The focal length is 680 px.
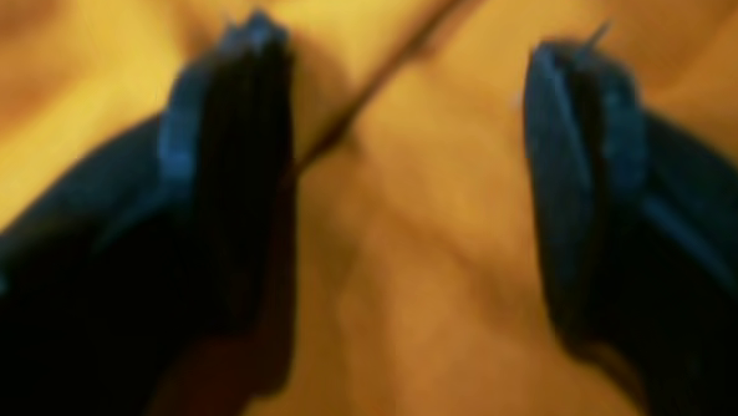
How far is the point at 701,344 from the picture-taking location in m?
0.070

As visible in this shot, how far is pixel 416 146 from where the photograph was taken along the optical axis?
0.112 meters

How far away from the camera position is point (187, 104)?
3.11 inches

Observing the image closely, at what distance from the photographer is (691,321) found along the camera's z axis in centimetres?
7.0

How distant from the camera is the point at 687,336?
7.2cm

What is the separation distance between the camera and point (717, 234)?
0.066 meters
